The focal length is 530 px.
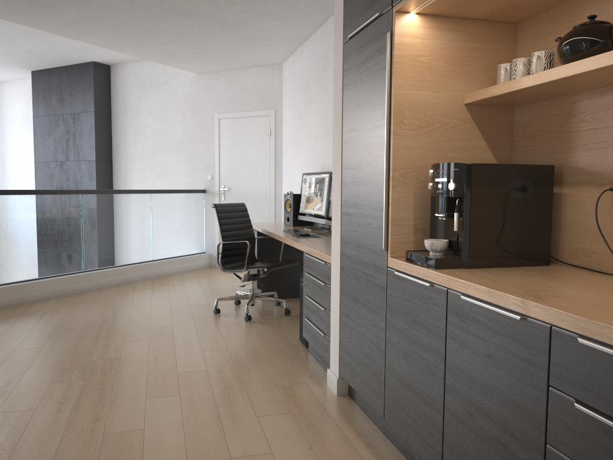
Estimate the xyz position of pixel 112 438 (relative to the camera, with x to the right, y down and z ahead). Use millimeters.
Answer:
(-882, 950, 2417)

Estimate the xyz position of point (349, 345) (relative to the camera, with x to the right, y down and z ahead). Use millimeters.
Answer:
(224, 606, 2776)

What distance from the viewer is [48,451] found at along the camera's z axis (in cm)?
229

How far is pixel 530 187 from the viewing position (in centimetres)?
202

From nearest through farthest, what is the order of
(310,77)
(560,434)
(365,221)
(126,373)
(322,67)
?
(560,434)
(365,221)
(126,373)
(322,67)
(310,77)

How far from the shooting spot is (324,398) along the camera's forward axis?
289 cm

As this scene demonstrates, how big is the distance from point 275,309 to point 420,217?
291cm

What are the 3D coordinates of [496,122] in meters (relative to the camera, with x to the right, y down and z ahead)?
(0.85, -0.48, 2.36)

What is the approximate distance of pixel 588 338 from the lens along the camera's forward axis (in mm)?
1239

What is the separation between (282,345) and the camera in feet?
12.7

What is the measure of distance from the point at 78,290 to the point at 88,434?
3481mm

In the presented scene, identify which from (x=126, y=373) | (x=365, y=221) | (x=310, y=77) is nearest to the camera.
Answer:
(x=365, y=221)

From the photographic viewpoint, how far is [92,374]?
3.23 metres

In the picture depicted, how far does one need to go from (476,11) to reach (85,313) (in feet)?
13.4

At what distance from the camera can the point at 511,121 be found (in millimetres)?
2384

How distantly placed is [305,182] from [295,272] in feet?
3.12

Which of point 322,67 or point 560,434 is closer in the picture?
point 560,434

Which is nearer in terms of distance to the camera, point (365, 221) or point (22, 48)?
point (365, 221)

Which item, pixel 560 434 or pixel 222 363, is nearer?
pixel 560 434

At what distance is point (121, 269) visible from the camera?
6.14 meters

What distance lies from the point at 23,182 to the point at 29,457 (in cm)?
846

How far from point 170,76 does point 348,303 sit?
592 centimetres

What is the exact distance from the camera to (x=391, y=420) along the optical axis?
2278 mm
